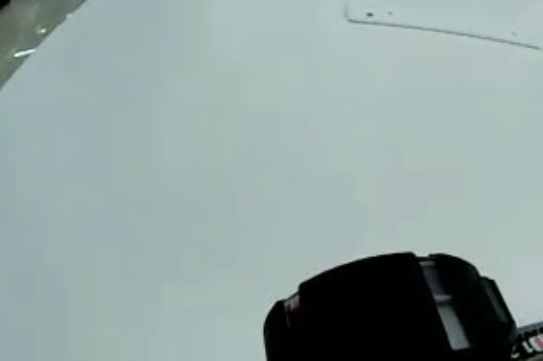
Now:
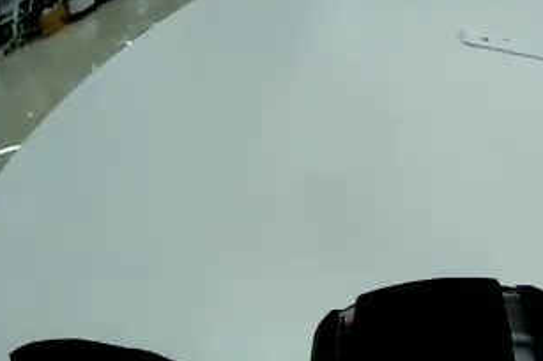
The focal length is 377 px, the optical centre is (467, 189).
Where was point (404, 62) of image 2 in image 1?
[295, 45]
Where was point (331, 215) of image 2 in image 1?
[248, 208]
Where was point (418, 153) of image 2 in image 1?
[319, 135]
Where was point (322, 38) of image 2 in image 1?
[214, 28]
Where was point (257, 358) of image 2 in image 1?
[210, 360]
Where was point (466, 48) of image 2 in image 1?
[352, 25]
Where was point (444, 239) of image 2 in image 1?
[357, 215]
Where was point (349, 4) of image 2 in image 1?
out of view
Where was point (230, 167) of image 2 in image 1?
[144, 175]
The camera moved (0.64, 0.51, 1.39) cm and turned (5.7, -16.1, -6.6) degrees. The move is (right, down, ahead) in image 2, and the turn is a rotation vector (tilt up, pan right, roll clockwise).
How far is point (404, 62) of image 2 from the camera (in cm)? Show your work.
Same point in image 1: (295, 45)
Lens distortion: too large to triangulate
Depth by eye ~ 34.5 cm
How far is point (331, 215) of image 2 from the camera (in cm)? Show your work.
Same point in image 1: (248, 208)
Lens distortion: too large to triangulate
Depth by eye ~ 19.9 cm
